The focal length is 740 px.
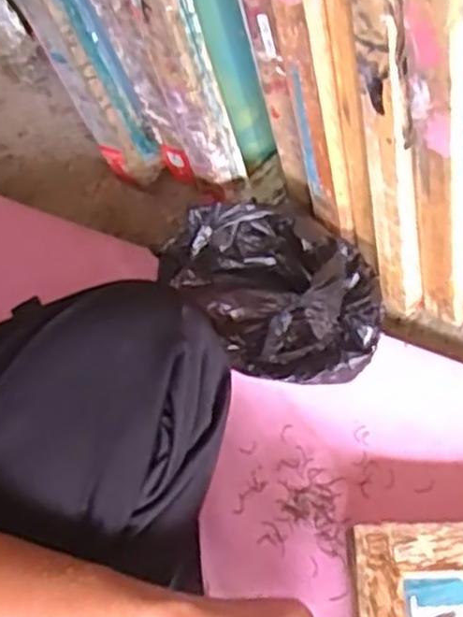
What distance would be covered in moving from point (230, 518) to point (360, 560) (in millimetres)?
113

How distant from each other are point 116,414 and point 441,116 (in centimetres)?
29.6

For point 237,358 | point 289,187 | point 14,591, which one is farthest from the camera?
point 289,187

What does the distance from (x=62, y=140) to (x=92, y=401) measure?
0.39 metres

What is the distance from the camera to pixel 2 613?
0.42m

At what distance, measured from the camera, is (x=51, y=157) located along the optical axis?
0.79 meters

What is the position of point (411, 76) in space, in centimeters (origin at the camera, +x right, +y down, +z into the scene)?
(12.4, -16.0, 48.5)

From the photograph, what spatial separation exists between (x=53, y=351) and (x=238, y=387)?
0.21m

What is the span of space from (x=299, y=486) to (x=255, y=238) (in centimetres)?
22.3

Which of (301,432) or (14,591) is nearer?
(14,591)

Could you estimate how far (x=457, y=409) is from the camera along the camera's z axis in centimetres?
66.3

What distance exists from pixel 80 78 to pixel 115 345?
0.28m

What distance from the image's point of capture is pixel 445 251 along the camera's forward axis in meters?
0.61

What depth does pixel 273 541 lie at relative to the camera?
627 millimetres

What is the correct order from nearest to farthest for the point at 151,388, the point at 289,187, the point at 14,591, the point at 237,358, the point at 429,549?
the point at 14,591, the point at 151,388, the point at 429,549, the point at 237,358, the point at 289,187

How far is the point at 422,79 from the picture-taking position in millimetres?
476

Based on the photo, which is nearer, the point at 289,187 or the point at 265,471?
the point at 265,471

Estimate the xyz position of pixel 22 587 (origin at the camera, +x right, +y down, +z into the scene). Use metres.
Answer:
(-0.108, 0.144, 0.434)

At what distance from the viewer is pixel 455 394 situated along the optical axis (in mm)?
669

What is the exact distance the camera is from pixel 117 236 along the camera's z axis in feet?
2.48

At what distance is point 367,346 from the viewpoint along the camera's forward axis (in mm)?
638

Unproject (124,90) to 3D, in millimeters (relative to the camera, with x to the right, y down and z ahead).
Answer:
(-103, -212, 706)

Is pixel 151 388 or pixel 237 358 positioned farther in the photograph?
pixel 237 358
